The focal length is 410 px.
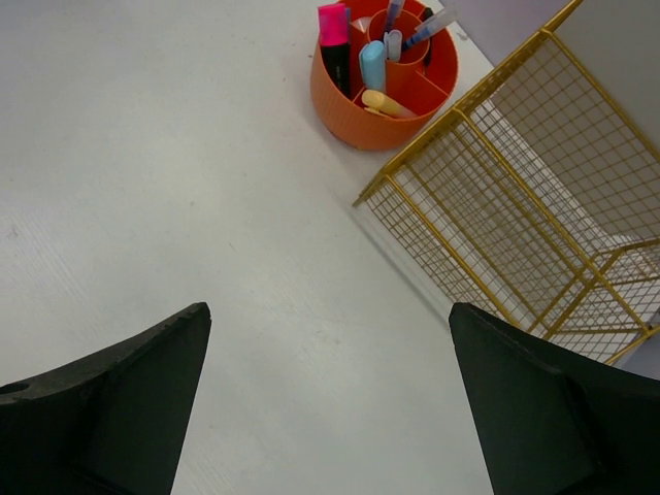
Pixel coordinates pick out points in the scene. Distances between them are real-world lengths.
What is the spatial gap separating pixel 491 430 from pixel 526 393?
2.7 cm

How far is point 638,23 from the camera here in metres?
0.298

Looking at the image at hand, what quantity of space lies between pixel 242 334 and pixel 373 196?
0.213 m

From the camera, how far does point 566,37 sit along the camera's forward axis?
13.81 inches

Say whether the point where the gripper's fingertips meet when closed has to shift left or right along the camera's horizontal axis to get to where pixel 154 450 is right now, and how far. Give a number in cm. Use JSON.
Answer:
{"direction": "left", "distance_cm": 4.4}

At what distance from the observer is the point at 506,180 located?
50.5 cm

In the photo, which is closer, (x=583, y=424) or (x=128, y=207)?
(x=583, y=424)

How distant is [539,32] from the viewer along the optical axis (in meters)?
0.317

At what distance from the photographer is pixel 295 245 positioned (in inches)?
17.56

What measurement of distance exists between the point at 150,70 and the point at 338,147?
0.747 ft

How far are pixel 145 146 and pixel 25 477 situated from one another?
0.428m

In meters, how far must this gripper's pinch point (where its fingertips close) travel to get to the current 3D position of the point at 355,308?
0.302

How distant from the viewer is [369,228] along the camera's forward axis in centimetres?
46.7

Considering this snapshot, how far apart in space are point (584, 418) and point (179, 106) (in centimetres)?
47.4

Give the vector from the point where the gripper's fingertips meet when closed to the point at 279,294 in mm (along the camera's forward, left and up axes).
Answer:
(284, 57, -24)

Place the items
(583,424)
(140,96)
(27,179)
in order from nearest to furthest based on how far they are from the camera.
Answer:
1. (583,424)
2. (27,179)
3. (140,96)

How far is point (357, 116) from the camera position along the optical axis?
1.308 feet

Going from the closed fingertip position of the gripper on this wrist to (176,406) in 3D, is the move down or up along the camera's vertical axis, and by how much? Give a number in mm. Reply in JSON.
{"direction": "down", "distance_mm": 22}

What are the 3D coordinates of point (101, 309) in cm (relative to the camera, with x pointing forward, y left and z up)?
(39.4, 22.9, -5.8)

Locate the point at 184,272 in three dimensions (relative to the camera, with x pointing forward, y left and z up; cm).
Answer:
(41.7, 15.5, -2.3)

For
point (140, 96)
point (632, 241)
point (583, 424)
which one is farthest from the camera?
point (632, 241)

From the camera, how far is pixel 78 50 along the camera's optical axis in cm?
43.7

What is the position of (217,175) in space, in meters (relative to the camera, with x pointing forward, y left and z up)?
(0.442, 0.129, 0.081)

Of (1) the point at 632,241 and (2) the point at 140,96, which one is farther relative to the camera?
(1) the point at 632,241

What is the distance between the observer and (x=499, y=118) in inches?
19.82

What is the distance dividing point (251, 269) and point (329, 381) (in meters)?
0.144
